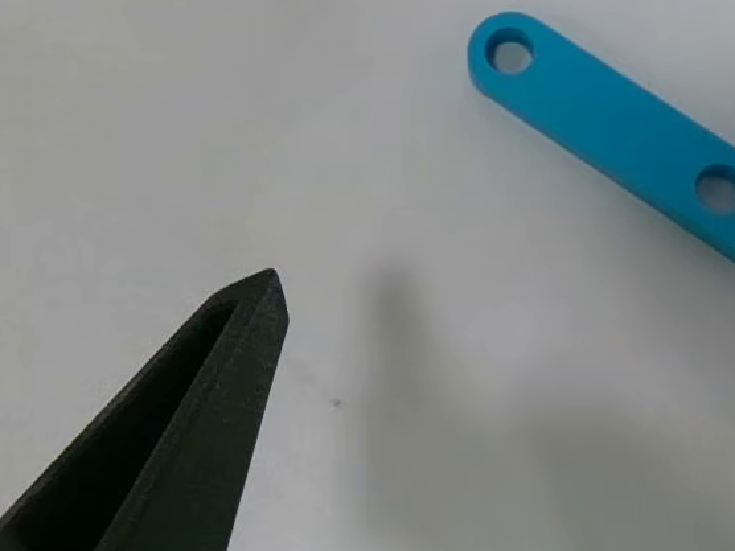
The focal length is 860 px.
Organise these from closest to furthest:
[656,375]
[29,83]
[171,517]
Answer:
[171,517]
[656,375]
[29,83]

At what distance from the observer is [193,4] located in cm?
19.9

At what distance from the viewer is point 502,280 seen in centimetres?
17.0

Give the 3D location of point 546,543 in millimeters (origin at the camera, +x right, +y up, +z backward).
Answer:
(34, -51, -156)

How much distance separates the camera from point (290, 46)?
0.19 meters

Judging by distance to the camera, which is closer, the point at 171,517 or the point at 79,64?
the point at 171,517

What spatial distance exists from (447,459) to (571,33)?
0.302 ft

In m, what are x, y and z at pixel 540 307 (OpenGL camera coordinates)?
(0.034, -0.006, -0.168)

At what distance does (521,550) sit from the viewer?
15.7 cm

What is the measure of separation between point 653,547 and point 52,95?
0.506 ft

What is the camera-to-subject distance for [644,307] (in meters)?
0.16

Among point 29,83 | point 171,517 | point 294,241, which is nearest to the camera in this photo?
point 171,517

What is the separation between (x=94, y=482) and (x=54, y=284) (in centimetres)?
10.2

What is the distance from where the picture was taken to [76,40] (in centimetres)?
20.2

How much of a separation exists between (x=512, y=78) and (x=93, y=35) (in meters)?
0.09

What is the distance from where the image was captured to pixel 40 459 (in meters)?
0.18

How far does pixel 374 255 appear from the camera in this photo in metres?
0.18

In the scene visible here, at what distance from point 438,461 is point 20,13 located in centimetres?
13.2

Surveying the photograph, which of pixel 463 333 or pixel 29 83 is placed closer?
pixel 463 333

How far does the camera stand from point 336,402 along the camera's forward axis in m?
0.17

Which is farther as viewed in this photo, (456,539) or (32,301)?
(32,301)

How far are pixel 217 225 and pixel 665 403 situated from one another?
9.7 cm

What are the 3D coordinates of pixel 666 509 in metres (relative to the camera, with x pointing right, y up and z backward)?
(0.056, -0.044, -0.153)
